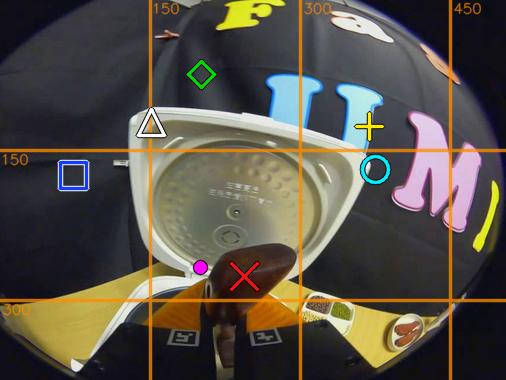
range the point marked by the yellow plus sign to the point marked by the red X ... 51.0 cm.
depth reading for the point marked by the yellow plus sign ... 39.7 cm.
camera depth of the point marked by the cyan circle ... 41.2 cm.
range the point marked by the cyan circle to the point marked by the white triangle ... 49.8 cm.
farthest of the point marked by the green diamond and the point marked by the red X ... The point marked by the green diamond.
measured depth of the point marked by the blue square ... 47.8 cm.
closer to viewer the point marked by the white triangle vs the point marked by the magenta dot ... The point marked by the white triangle.
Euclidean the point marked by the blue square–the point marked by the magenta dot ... 70.7 cm.
